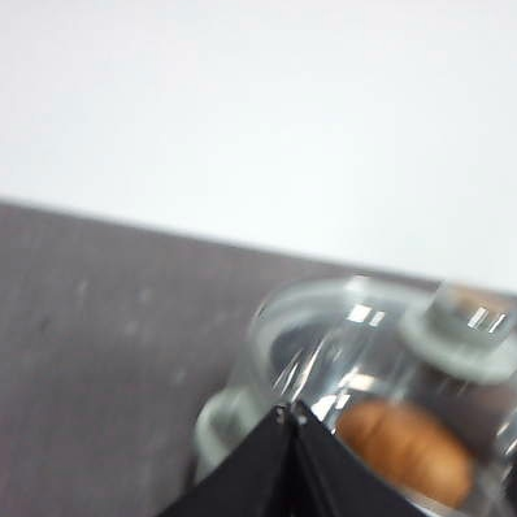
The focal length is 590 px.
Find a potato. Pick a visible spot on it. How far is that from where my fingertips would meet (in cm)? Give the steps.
Where the fingertips would meet: at (289, 419), depth ≈ 13.3 cm
Potato: at (404, 448), depth ≈ 35.9 cm
Ahead = object depth - fingertip depth = 35.9 - 13.3 = 22.6 cm
Right of the fingertips ≈ 7.0 cm
Down from the fingertips ≈ 6.3 cm
Straight-line distance = √(ahead² + right² + down²) = √(22.6² + 7.0² + 6.3²) = 24.5 cm
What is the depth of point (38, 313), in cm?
53.8
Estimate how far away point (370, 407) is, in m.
0.401
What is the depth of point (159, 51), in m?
0.696
